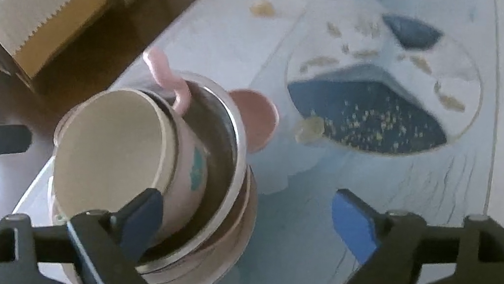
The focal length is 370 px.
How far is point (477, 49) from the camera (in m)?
0.430
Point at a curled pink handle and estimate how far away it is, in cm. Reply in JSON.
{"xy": [163, 74], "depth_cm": 30.0}
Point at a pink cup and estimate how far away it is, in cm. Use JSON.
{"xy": [187, 163], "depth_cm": 25.8}
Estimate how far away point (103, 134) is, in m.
0.280
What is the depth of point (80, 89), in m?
1.775
